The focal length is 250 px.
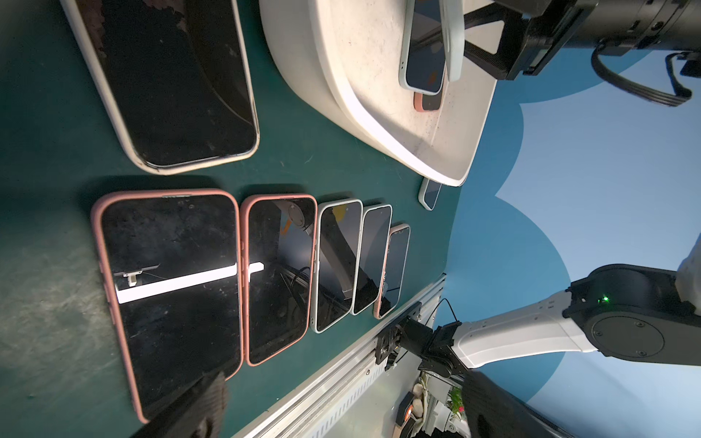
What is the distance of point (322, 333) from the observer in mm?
318

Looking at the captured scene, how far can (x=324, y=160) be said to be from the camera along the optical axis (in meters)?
0.24

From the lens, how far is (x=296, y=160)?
21.4cm

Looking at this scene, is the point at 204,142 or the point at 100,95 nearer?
the point at 100,95

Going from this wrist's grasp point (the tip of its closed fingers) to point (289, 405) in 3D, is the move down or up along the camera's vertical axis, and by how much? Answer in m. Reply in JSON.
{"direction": "down", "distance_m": 0.143}

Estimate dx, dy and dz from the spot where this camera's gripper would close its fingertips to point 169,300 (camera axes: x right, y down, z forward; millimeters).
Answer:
(-113, -13, 61)

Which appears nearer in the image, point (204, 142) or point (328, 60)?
point (328, 60)

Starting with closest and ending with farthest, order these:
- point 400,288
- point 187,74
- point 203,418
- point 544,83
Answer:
point 203,418
point 187,74
point 400,288
point 544,83

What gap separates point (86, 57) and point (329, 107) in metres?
0.11

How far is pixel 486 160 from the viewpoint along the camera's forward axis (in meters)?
0.67

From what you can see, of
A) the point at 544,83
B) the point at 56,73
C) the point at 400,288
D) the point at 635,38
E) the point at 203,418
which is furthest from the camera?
the point at 544,83

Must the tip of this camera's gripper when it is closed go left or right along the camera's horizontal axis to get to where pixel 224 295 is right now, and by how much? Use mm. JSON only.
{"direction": "left", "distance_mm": 92}

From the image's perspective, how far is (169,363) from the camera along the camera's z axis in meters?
0.17

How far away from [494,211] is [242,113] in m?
0.71

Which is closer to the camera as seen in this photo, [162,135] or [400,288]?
[162,135]

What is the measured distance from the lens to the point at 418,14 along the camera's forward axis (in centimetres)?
27.1

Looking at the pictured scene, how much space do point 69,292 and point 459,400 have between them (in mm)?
1109

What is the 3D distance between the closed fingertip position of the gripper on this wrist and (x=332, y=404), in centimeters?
35.1

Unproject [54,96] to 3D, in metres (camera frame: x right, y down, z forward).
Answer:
(-0.126, -0.057, 0.106)

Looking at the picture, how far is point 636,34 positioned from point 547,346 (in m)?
0.32

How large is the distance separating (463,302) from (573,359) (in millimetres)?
283

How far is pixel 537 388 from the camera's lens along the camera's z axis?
0.70m

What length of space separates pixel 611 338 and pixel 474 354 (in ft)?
0.59

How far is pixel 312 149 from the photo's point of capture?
0.23m

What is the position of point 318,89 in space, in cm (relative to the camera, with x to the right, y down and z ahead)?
(-1.7, -8.4, 14.9)

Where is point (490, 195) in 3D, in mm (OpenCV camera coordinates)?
(399, -108, 676)

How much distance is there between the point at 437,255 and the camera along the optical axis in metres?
0.65
